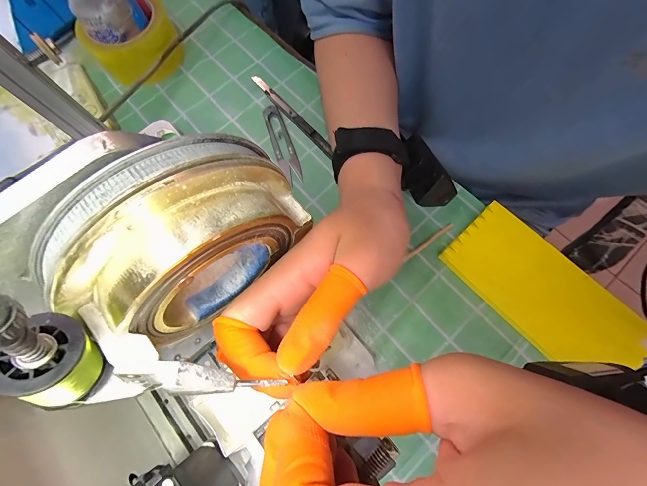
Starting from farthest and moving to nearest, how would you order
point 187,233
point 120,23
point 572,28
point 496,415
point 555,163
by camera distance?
point 120,23
point 555,163
point 572,28
point 187,233
point 496,415

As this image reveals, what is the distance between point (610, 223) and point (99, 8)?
59.0 centimetres

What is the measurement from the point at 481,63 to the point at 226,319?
0.258 m

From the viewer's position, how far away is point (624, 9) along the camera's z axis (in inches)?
6.65

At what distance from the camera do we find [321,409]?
11.6 centimetres

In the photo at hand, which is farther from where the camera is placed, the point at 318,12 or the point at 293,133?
the point at 293,133

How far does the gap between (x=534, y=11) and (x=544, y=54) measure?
3.0cm

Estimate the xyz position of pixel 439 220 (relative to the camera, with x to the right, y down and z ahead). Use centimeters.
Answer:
(11.9, -2.3, 31.0)

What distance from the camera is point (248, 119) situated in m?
0.360

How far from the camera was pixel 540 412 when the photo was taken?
8.8 cm

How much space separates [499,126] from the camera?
0.894ft

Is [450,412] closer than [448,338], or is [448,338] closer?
[450,412]

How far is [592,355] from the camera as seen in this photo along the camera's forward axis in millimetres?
263

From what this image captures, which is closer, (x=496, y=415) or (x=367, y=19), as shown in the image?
(x=496, y=415)

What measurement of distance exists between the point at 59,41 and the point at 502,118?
542 mm

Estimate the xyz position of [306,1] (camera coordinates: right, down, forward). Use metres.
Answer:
(-0.016, -0.229, 0.288)

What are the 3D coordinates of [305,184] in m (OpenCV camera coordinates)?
(-0.020, -0.064, 0.331)

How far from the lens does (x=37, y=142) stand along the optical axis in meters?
0.350

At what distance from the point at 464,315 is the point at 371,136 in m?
0.185

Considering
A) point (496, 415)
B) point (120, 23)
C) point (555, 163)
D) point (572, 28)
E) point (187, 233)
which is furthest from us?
point (120, 23)

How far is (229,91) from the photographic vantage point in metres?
0.371

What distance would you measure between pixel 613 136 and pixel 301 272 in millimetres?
252

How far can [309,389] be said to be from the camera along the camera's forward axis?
0.124m
